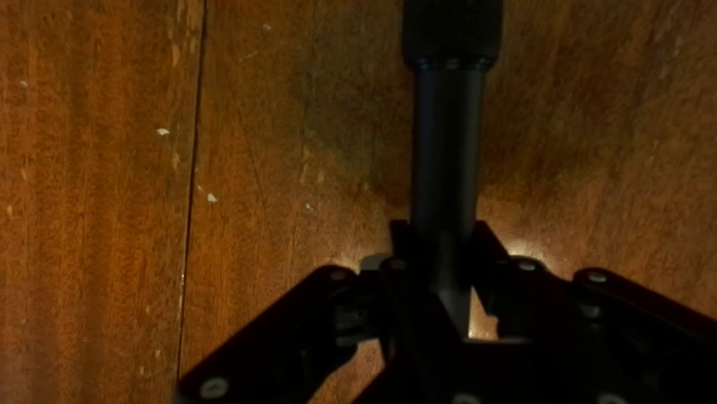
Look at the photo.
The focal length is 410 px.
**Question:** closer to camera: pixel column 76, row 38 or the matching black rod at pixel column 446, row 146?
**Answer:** the matching black rod at pixel column 446, row 146

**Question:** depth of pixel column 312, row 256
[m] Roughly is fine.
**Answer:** approximately 0.21m

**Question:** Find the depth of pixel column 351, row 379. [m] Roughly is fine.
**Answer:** approximately 0.23m

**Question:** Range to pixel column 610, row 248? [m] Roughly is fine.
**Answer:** approximately 0.20m

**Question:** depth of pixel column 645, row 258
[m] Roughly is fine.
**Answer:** approximately 0.20m

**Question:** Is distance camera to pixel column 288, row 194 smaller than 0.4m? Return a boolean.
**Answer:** true

